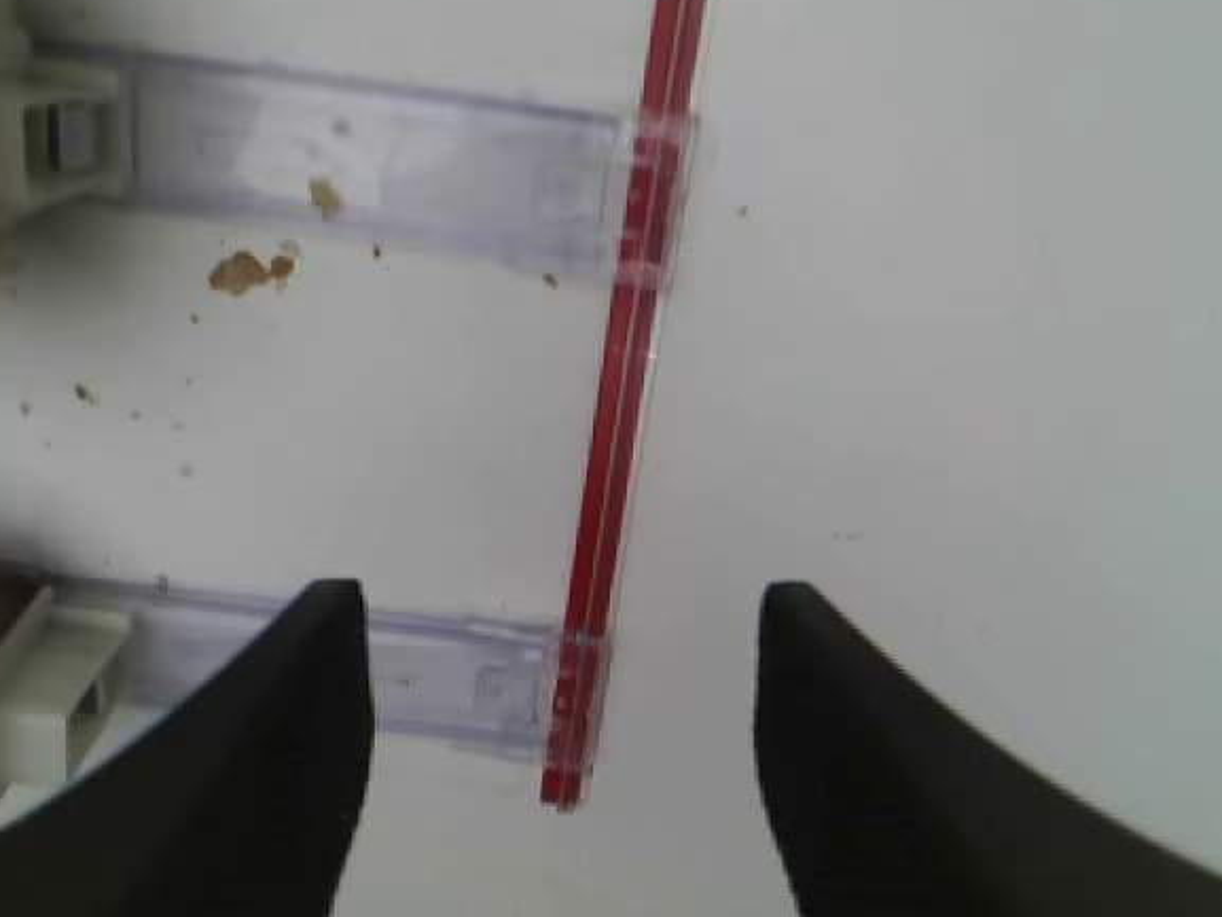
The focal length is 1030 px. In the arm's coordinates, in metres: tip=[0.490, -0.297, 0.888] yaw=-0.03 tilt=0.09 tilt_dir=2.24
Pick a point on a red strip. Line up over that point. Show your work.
Red strip: at (617, 445)
Where the gripper would land: (590, 356)
Error right in the image ≈ 0.007 m
Error up in the image ≈ -0.022 m
Image right, in the arm's axes = (cos(yaw), sin(yaw)) = (cos(-0.03), sin(-0.03)) = (1.000, -0.030)
Image up, in the arm's axes = (-sin(yaw), cos(yaw)) = (0.030, 1.000)
Move = error right * image right + error up * image up = 0.007 * (1.000, -0.030) + (-0.022) * (0.030, 1.000) = (0.006, -0.022) m
New position = tip + move = (0.490, -0.297) + (0.006, -0.022) = (0.496, -0.319) m
Distance to move = sqrt(0.006^2 + (-0.022)^2) = 0.023 m
Lined up before the move (within 0.02 m)? 0.023 >= 0.02, so no
